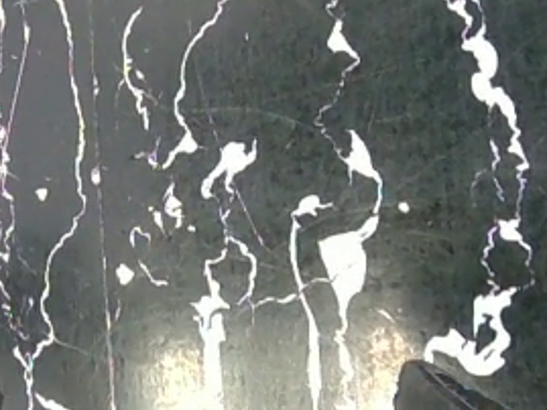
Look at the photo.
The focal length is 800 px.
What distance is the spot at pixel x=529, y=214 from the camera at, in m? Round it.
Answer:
0.20
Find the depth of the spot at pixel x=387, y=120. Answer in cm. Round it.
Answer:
22
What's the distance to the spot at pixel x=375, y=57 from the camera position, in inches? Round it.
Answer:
9
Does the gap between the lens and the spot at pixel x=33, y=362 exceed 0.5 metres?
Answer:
no
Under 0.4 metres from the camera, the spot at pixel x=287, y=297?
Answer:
yes
